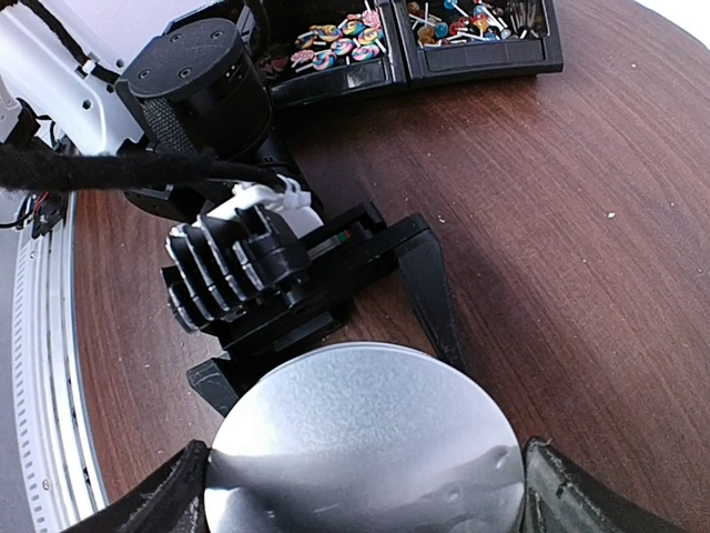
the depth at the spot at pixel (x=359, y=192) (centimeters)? About 25.6 centimeters from the camera.
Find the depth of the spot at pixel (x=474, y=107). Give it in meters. The spot at pixel (x=474, y=107) sits about 0.264 meters away.
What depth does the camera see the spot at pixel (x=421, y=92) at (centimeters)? Somewhere near 28.4 centimeters.
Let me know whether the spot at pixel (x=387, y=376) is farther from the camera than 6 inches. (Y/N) N
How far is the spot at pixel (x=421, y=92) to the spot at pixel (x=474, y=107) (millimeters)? Approximately 47 millimeters.
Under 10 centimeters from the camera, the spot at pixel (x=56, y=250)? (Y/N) N
